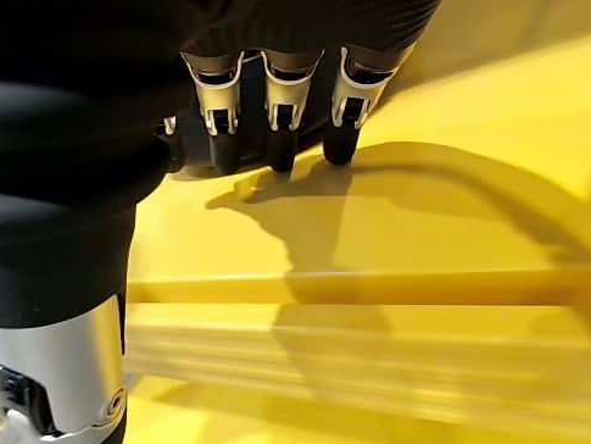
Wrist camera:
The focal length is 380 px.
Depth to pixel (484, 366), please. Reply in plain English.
Pixel (484, 366) is at a depth of 8.2 cm.
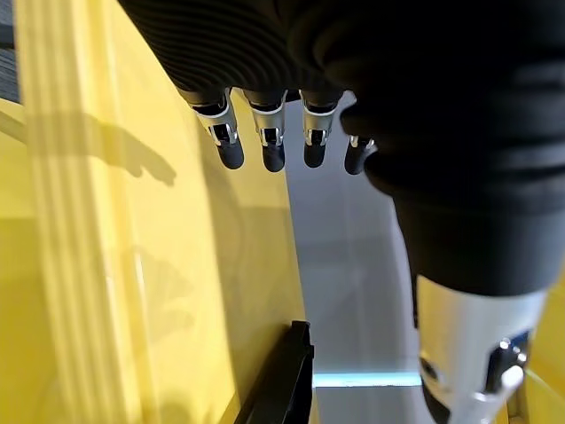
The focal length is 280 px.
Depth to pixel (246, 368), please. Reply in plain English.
Pixel (246, 368) is at a depth of 29.9 cm.
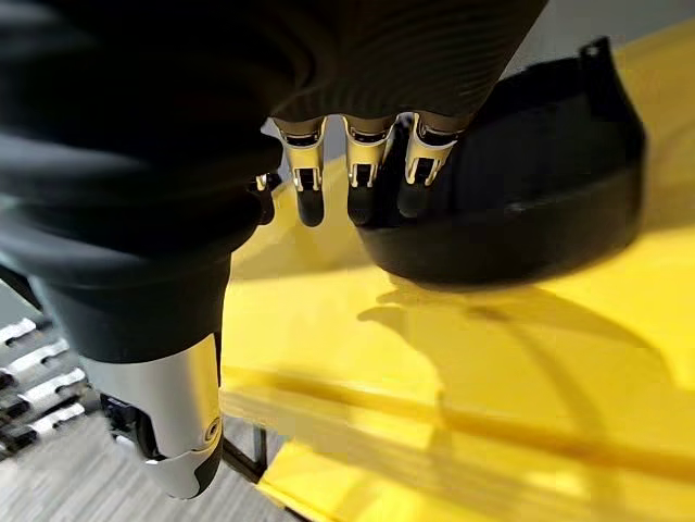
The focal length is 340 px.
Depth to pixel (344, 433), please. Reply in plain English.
Pixel (344, 433) is at a depth of 13.6 cm.
